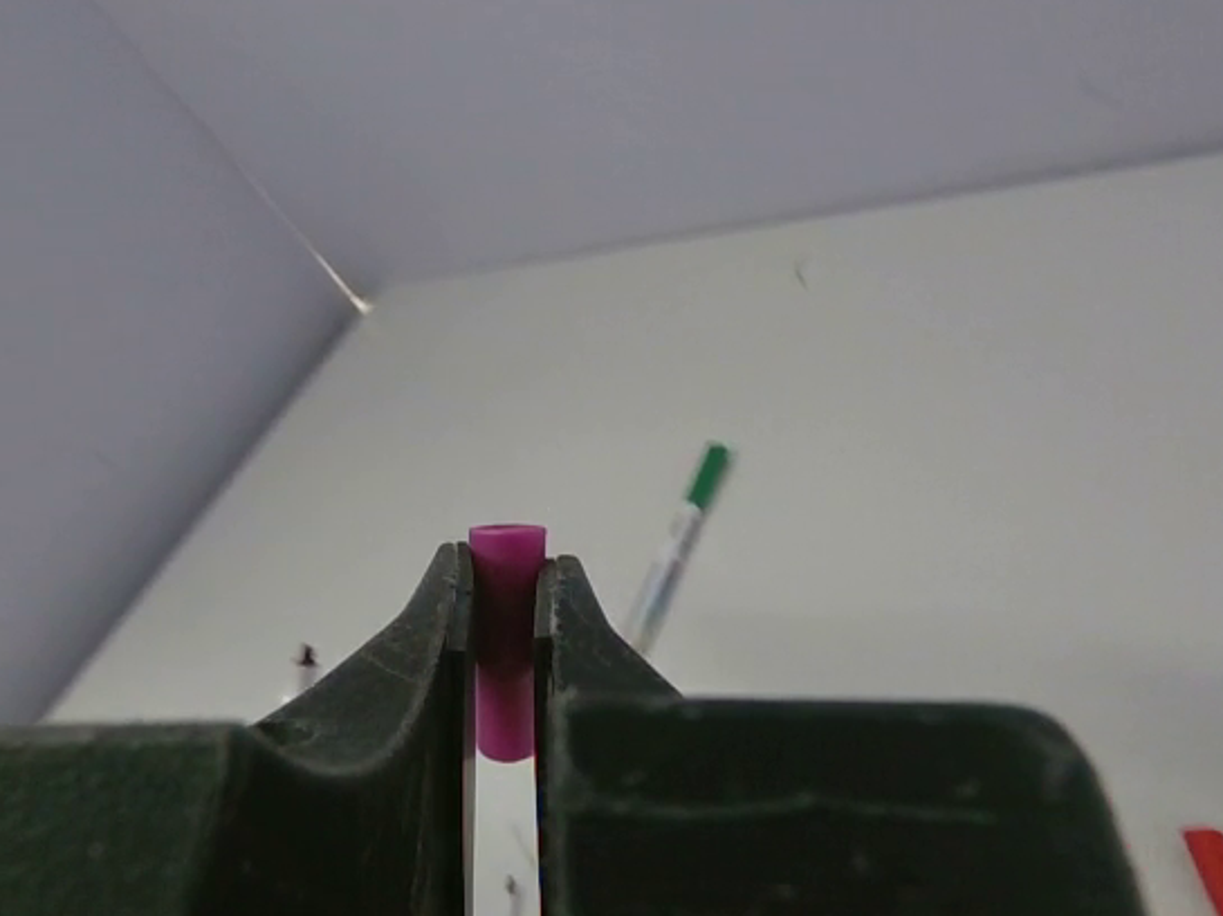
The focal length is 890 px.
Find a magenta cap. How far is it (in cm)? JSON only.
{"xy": [506, 551], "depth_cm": 14.1}
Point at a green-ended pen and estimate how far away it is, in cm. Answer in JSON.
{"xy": [665, 571], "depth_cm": 45.6}
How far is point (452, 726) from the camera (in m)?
0.101
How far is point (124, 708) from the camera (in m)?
0.632
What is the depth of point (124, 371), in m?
0.770
